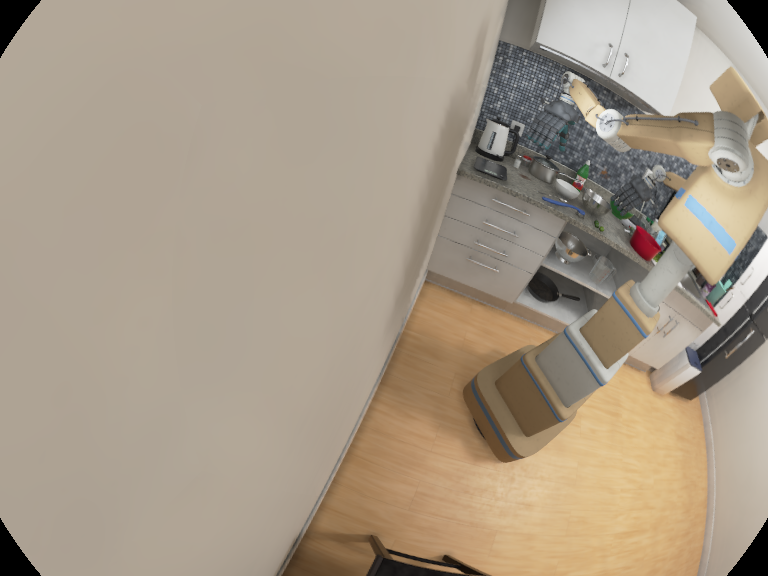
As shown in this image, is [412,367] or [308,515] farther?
[412,367]

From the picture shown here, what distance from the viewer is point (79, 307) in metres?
0.032

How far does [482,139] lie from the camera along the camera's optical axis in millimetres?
1298

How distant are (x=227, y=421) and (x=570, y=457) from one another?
1734 mm

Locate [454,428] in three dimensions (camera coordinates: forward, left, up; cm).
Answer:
(117.4, -34.7, -69.1)

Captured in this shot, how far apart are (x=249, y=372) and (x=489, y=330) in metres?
1.677

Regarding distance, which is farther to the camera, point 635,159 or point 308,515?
point 635,159

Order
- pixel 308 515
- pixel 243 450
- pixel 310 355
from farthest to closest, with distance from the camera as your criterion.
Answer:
pixel 308 515 > pixel 310 355 > pixel 243 450

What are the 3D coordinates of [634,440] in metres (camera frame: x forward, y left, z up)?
(1.088, -1.768, -1.076)

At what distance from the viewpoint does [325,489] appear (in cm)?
84.4

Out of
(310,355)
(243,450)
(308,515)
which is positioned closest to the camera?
(243,450)

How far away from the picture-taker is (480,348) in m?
1.510

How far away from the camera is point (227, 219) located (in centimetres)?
7.4

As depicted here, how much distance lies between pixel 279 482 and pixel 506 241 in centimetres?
141.4

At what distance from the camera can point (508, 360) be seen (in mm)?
1245

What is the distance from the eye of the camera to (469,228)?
1366mm

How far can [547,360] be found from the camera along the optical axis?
0.877m

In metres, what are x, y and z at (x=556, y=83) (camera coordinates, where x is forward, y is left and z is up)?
(1.015, -1.000, 1.186)

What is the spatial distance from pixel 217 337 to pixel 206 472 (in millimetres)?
84

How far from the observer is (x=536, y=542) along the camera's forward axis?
745 mm

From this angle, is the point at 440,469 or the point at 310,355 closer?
the point at 310,355

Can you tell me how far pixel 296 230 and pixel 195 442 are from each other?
0.110 meters

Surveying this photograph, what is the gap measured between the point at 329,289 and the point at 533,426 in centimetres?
115.8
